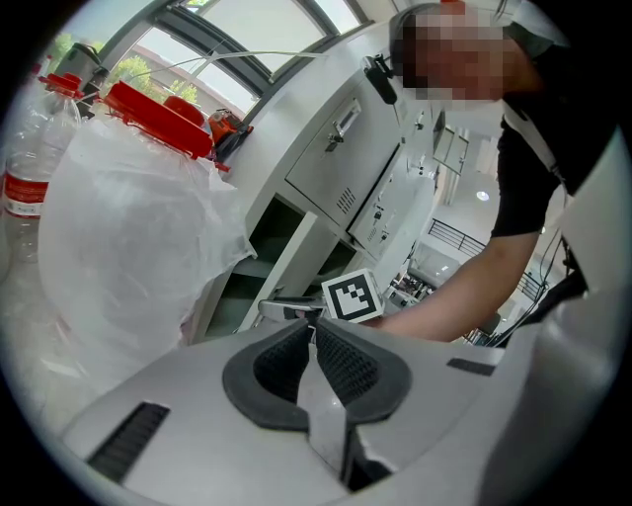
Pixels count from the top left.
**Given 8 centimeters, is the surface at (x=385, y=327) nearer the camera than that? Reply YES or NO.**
NO.

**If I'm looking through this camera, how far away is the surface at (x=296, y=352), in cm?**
8.9 centimeters.

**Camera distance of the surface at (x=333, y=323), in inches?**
3.8 inches.

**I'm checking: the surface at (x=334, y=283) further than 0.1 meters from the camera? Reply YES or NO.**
YES.

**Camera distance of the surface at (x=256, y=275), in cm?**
42.6 centimeters.

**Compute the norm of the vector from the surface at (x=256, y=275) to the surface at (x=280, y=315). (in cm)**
23.7 centimeters.

